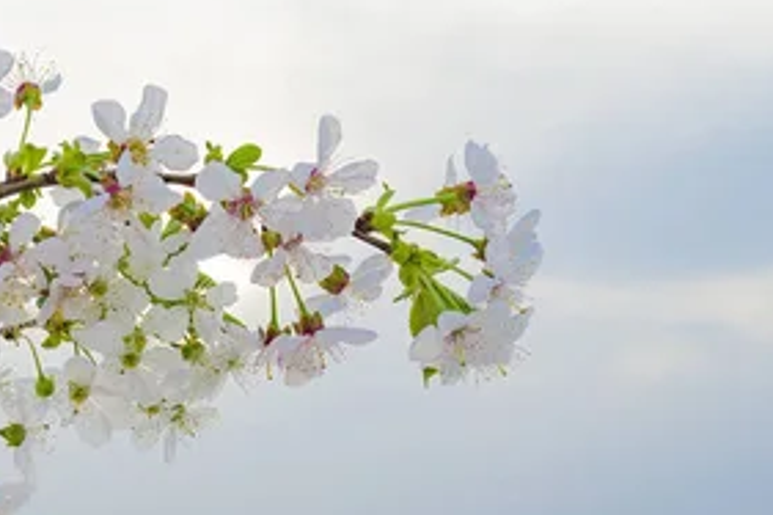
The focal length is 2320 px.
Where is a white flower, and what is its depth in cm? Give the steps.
Location: (469, 342)
Opposite edges: (411, 356), (526, 326)
Apparent span = √((526 - 411)² + (356 - 326)²) = 119 px
Physical span ≈ 2.9 cm
Depth = focal length × physical span / apparent span = 2320 × 2.9 / 119 = 56.5 cm
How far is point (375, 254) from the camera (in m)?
0.578
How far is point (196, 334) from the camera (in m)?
0.598
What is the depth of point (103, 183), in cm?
56.9
